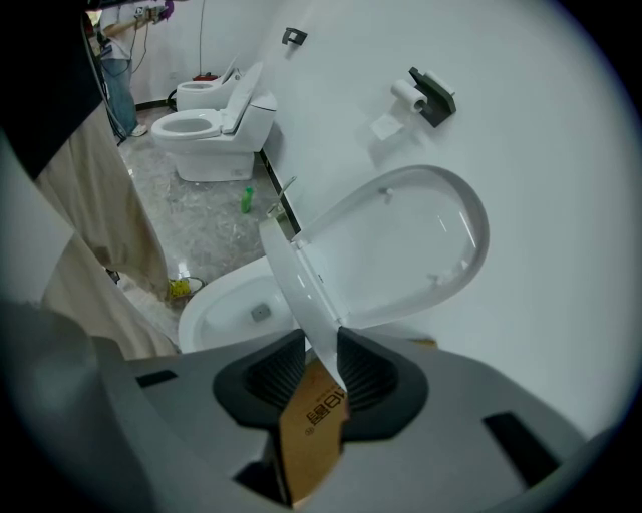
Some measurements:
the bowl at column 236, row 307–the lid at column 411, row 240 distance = 0.68 metres
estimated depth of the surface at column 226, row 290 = 0.42 metres
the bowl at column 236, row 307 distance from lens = 0.58 metres
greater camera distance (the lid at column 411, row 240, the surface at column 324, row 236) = the surface at column 324, row 236
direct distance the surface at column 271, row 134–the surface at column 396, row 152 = 1.07 metres
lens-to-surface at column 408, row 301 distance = 0.37 metres
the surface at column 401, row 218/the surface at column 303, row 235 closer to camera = the surface at column 401, row 218
